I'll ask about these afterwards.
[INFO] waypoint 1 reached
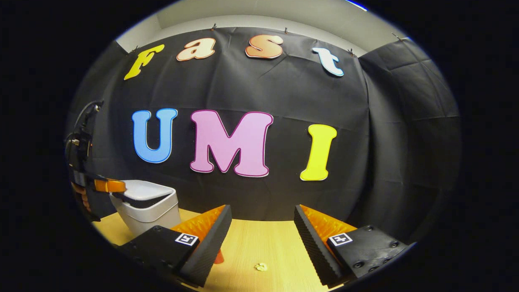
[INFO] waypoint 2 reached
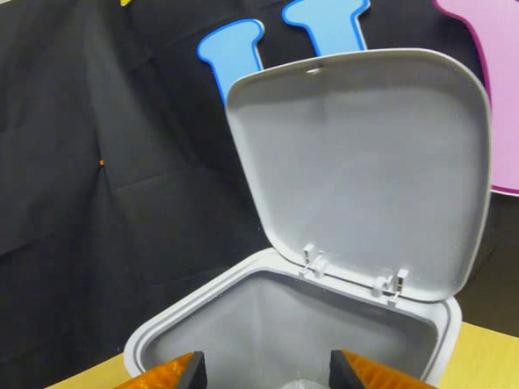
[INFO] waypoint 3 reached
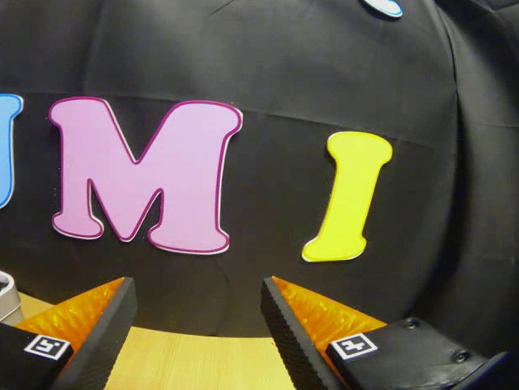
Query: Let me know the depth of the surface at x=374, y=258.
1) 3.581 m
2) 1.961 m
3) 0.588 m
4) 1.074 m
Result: 3
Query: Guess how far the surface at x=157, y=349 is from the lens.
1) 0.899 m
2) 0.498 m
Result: 2
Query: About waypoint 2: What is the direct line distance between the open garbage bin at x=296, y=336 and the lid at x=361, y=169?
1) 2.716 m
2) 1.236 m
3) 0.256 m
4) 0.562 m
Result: 3
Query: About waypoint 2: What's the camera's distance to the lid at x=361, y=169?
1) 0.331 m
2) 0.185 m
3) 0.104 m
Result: 2
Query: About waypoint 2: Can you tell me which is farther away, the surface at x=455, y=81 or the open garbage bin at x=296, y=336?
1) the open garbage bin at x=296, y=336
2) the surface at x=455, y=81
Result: 1
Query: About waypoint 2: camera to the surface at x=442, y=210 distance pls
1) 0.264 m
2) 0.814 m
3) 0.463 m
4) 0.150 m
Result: 4
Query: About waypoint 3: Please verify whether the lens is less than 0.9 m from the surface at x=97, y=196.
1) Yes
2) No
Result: 1
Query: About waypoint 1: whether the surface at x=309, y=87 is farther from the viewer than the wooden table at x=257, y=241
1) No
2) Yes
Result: 2
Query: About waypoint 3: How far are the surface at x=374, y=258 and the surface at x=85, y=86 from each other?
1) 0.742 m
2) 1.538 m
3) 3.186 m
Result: 1
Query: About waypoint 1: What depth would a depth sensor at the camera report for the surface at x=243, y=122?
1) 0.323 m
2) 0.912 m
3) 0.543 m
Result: 3
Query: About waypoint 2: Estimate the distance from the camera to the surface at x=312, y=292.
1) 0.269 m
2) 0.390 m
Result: 1
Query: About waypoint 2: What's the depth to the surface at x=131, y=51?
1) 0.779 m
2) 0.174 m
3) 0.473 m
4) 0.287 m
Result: 3
